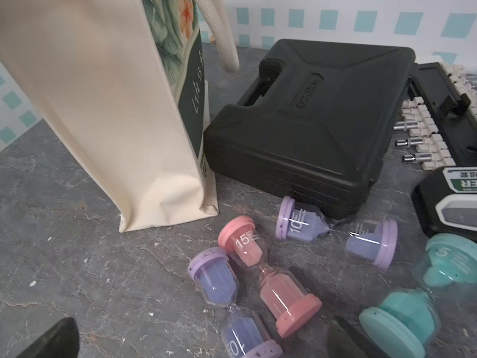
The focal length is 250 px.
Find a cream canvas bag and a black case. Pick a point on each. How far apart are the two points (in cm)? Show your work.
Cream canvas bag: pixel (94, 39), depth ≈ 17.9 cm
Black case: pixel (298, 142), depth ≈ 27.3 cm
Offset in the image plane ≈ 18.6 cm
Depth offset = 27.3 − 17.9 = 9.4 cm
Distance = √(offset in the image plane² + depth offset²) = √(18.6² + 9.4²) = 20.8 cm
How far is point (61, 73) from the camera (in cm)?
18.8
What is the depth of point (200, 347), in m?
0.240
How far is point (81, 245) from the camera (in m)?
0.343
